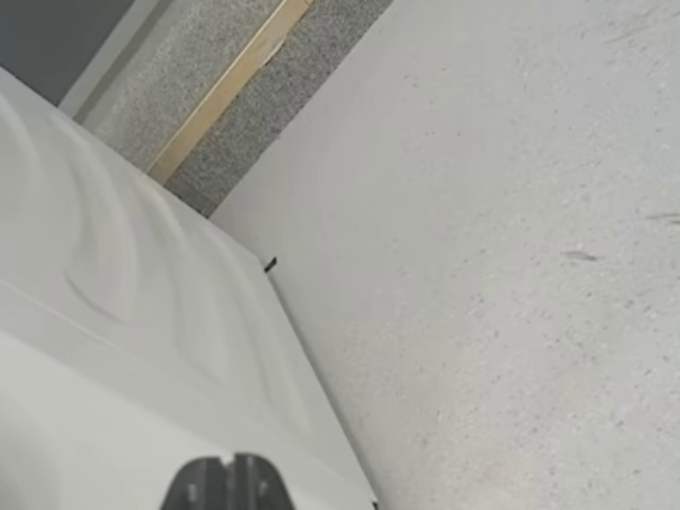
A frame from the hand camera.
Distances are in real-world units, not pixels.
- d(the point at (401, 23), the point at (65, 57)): 53.2 centimetres
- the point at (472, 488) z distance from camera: 63.8 centimetres
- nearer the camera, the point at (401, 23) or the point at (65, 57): the point at (401, 23)
